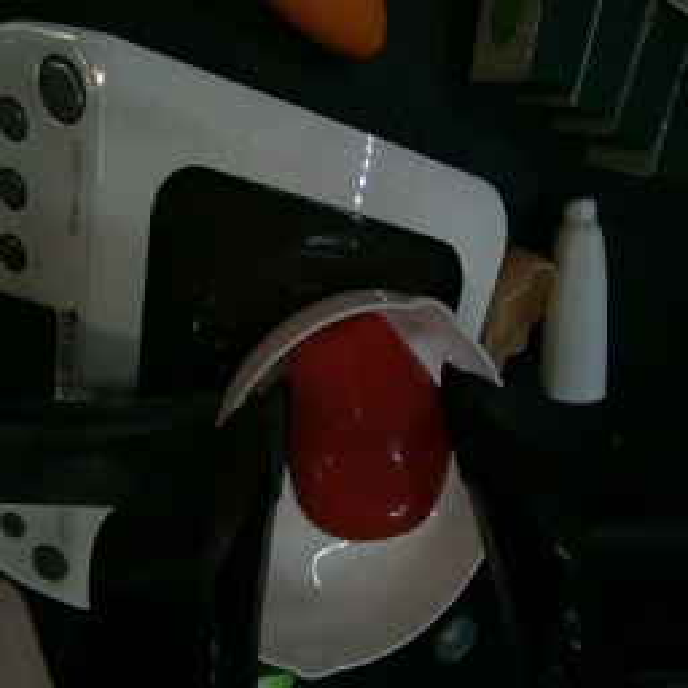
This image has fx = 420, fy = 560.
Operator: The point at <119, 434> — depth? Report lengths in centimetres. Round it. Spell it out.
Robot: thirteen centimetres
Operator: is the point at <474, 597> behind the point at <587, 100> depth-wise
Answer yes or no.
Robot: yes
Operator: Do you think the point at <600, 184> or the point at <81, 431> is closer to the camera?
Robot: the point at <81, 431>
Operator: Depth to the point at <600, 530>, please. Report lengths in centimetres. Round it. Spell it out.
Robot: seven centimetres
